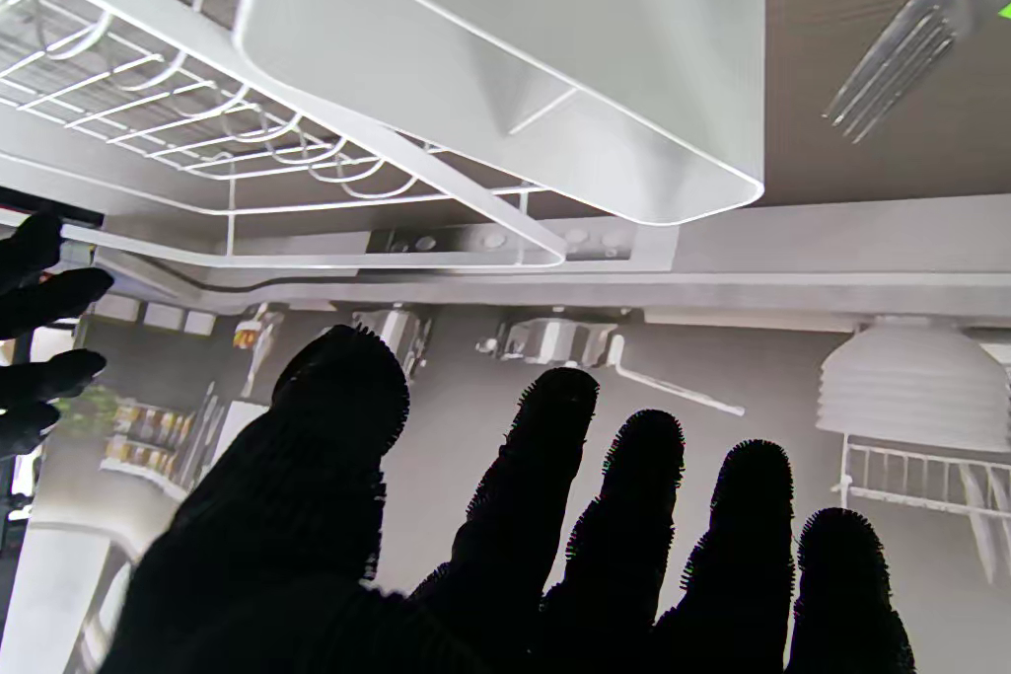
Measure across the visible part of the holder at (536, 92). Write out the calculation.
Actual span ≈ 13.8 cm
Edges: (302, 94), (761, 94)
Apparent span = 761 − 302 = 459 px
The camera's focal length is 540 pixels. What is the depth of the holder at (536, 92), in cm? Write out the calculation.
Depth = focal length × actual span ÷ apparent span = 540 × 13.8 ÷ 459 = 16.2 cm
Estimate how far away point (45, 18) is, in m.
0.290
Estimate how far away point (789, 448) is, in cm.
37.8
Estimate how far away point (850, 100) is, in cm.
15.2
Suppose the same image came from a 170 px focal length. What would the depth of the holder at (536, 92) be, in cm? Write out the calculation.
Depth = focal length × actual span ÷ apparent span = 170 × 13.8 ÷ 459 = 5.1 cm
